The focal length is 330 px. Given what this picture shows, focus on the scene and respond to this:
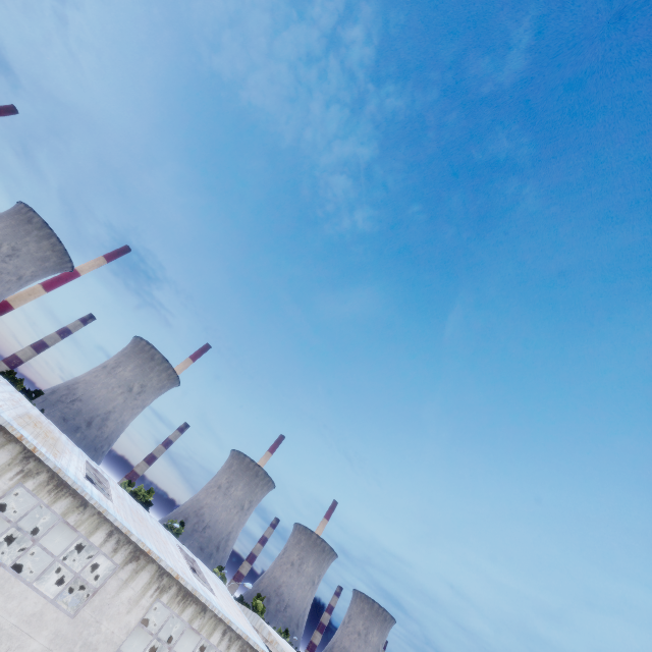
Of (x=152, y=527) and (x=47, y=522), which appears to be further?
(x=47, y=522)

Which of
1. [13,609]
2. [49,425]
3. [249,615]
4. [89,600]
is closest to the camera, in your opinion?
[13,609]

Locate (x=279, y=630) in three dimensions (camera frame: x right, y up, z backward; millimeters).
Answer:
(-9038, -59292, -63562)

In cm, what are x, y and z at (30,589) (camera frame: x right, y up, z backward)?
(-1140, -1015, -1256)

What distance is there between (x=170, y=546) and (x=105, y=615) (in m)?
5.36

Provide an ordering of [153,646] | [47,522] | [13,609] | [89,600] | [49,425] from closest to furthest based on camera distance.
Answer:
[13,609]
[89,600]
[49,425]
[153,646]
[47,522]

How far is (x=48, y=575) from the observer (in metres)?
24.2

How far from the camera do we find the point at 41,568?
24047 mm

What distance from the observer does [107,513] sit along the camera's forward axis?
1419cm

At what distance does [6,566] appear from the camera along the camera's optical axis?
40.5 ft

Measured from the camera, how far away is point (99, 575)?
85.5 feet

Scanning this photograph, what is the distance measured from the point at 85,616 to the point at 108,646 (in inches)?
67.0

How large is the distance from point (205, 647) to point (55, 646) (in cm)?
1020

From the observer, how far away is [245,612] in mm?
39375

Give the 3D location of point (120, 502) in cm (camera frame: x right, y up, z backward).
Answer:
(-1111, -956, -1764)

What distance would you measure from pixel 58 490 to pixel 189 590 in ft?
25.2

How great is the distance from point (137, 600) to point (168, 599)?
1.42 meters

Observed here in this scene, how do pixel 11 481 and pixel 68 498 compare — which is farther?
pixel 68 498

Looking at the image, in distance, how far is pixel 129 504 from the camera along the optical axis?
63.1ft

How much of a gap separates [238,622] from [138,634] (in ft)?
41.0

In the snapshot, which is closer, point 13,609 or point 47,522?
point 13,609

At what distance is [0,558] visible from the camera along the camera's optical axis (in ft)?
75.0

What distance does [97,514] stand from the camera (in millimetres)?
14273
